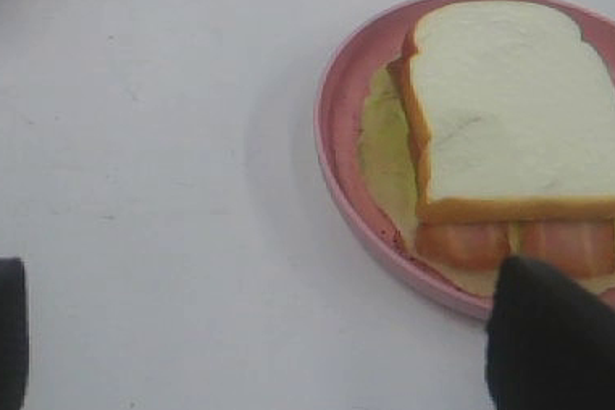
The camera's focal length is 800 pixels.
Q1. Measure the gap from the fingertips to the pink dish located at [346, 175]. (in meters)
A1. About 0.299 meters straight-line.

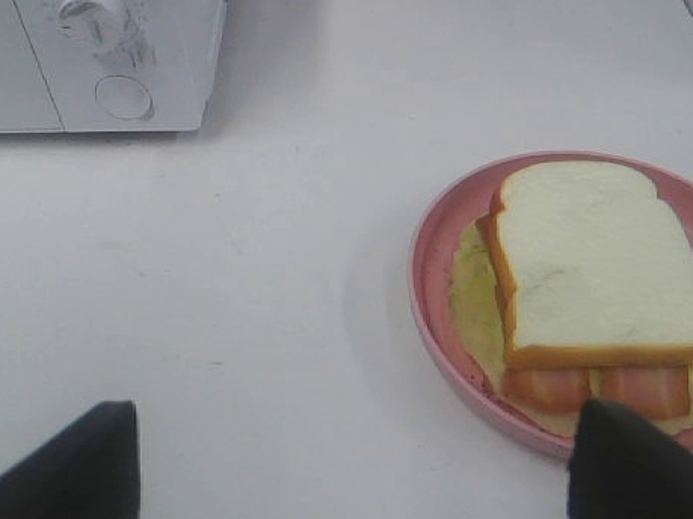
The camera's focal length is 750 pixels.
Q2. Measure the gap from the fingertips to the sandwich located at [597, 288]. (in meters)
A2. About 0.292 meters straight-line.

